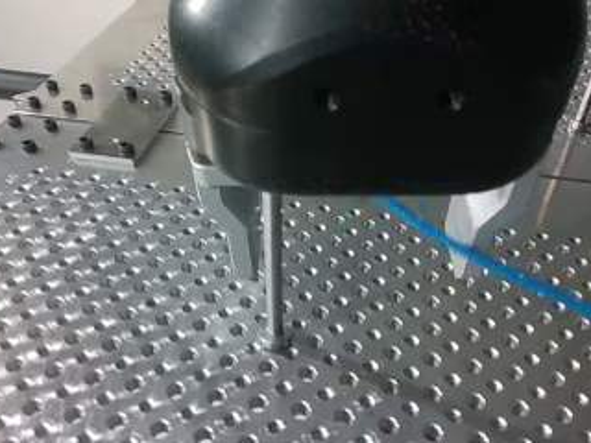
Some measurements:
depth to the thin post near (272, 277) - 25.8 cm.
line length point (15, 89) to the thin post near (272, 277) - 43.2 cm.
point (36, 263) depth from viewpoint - 32.9 cm.
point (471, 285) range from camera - 32.0 cm.
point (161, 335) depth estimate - 29.1 cm.
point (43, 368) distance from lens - 27.5 cm.
